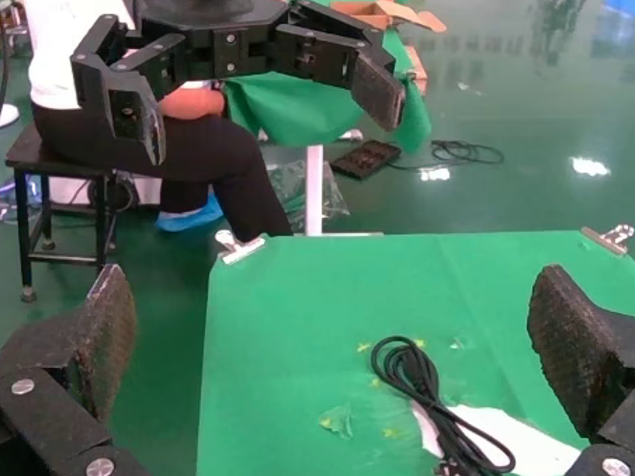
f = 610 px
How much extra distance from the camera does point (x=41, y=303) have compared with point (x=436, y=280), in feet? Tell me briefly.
It's 3.9 ft farther away.

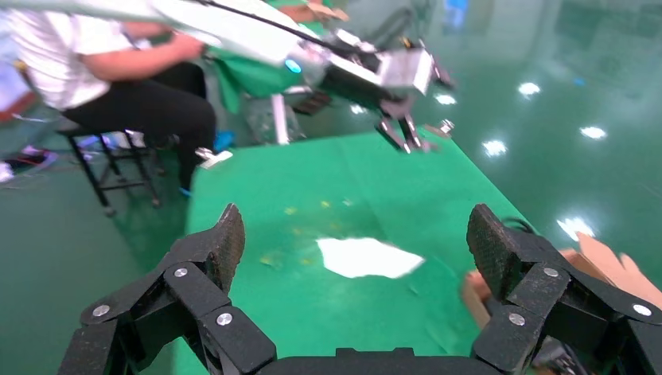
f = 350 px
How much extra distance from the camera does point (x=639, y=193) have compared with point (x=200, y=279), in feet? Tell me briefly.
It's 5.7 ft farther away.

